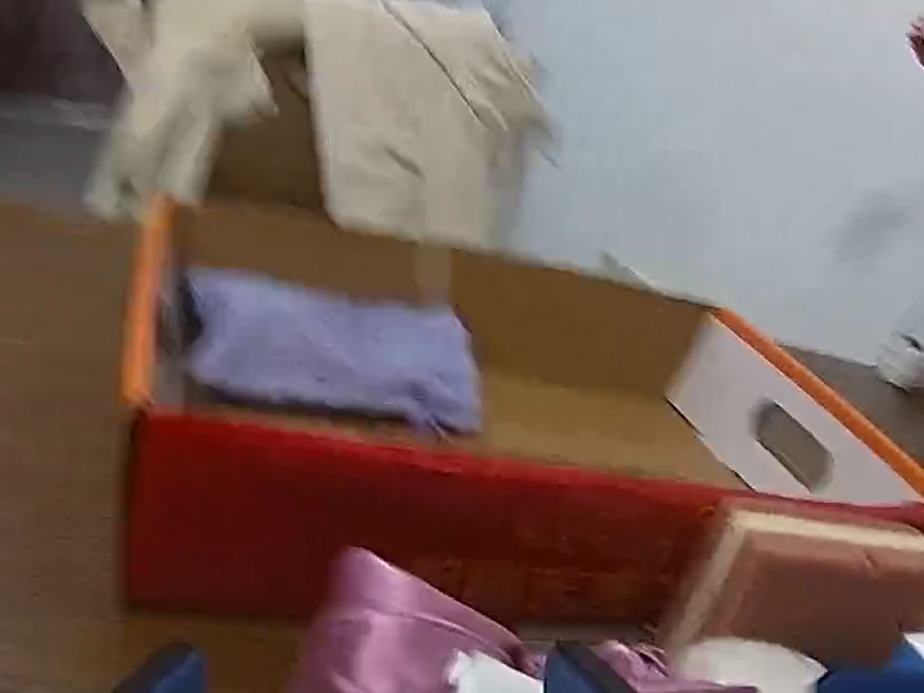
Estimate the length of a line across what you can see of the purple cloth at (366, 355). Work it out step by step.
Physical span: about 13.6 cm
Endpoints: (196, 329), (477, 373)
Span in the image = sqrt((477 - 196)^2 + (373 - 329)^2) = 284 px
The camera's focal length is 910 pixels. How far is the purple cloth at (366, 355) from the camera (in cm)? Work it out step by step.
Depth = focal length * physical span / span in the image = 910 * 13.6 / 284 = 43.6 cm
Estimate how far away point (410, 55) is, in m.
1.091
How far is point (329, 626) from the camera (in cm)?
22.1
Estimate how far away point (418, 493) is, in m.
0.268
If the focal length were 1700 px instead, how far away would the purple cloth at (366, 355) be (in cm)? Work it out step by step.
Depth = focal length * physical span / span in the image = 1700 * 13.6 / 284 = 81.4 cm
